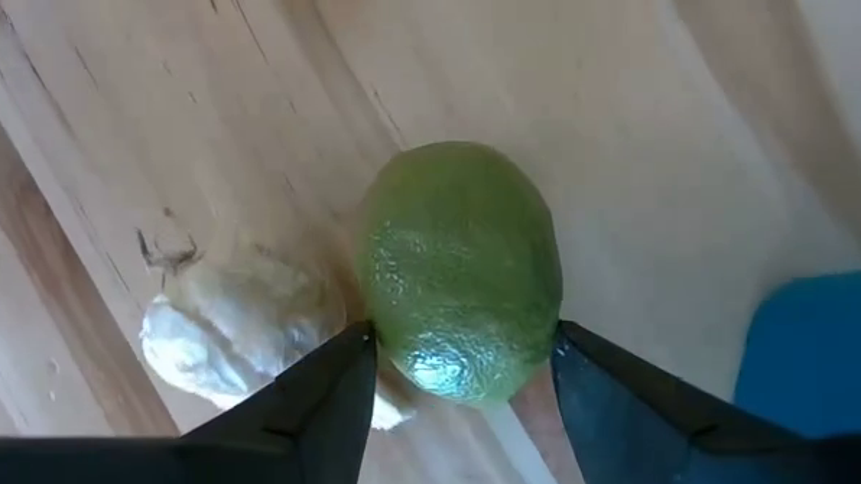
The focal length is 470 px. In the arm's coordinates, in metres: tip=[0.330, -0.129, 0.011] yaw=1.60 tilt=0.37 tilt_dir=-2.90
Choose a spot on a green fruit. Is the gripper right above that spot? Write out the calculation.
Green fruit: pixel (460, 268)
Where the gripper would land: (469, 345)
Offset right in the image ≈ -0.001 m
Offset up in the image ≈ 0.018 m
Image right, in the arm's axes = (cos(yaw), sin(yaw)) = (cos(1.60), sin(1.60)) = (-0.029, 1.000)
Image up, in the arm's axes = (-sin(yaw), cos(yaw)) = (-1.000, -0.029)
Move = offset right · image right + offset up · image up = -0.001 · (-0.029, 1.000) + 0.018 · (-1.000, -0.029) = (-0.018, -0.002) m
Target = tip + move = (0.330, -0.129) + (-0.018, -0.002) = (0.312, -0.131) m
Distance to move = √((-0.018)² + (-0.002)²) = 0.018 m
Lined up (within 0.02 m)? 0.018 < 0.02, so yes
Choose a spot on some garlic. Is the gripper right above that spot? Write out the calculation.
Garlic: pixel (244, 311)
Where the gripper would land: (469, 345)
Offset right in the image ≈ -0.047 m
Offset up in the image ≈ 0.009 m
Image right, in the arm's axes = (cos(yaw), sin(yaw)) = (cos(1.60), sin(1.60)) = (-0.029, 1.000)
Image up, in the arm's axes = (-sin(yaw), cos(yaw)) = (-1.000, -0.029)
Move = offset right · image right + offset up · image up = -0.047 · (-0.029, 1.000) + 0.009 · (-1.000, -0.029) = (-0.008, -0.047) m
Target = tip + move = (0.330, -0.129) + (-0.008, -0.047) = (0.322, -0.176) m
Distance to move = √((-0.008)² + (-0.047)²) = 0.048 m
Lined up (within 0.02 m)? 0.048 ≥ 0.02, so no
